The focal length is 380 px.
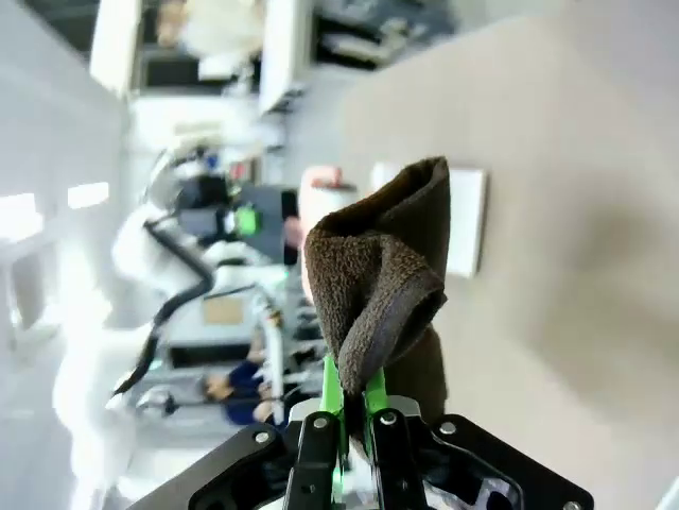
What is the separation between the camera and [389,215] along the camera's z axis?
0.129 meters

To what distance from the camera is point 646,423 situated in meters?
0.190

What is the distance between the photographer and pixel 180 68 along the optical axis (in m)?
4.645

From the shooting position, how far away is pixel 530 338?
12.35 inches

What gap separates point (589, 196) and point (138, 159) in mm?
5606

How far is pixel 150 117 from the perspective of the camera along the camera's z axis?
469.4cm

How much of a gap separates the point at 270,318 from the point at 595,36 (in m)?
2.273

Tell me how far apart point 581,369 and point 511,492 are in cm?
23.9

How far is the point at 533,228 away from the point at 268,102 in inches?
62.57

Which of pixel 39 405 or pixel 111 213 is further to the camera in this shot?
pixel 111 213

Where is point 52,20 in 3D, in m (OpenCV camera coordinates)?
(-4.060, -3.414, 3.548)

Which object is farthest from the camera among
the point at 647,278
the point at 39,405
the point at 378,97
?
the point at 39,405

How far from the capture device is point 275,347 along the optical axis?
2.234 meters

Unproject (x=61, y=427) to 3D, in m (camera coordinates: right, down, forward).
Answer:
(-2.260, 1.337, 2.351)

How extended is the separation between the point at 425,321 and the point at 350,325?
25mm

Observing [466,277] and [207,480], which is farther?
[466,277]

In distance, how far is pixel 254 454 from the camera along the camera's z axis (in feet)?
0.287

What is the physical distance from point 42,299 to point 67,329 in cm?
52.5

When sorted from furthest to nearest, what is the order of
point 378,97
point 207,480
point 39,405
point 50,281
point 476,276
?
point 50,281, point 39,405, point 378,97, point 476,276, point 207,480

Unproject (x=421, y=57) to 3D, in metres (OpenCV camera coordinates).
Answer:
(0.108, -0.270, 0.456)

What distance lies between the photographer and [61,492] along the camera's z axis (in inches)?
78.62

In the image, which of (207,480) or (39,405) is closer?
(207,480)

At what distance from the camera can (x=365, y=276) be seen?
0.404 feet
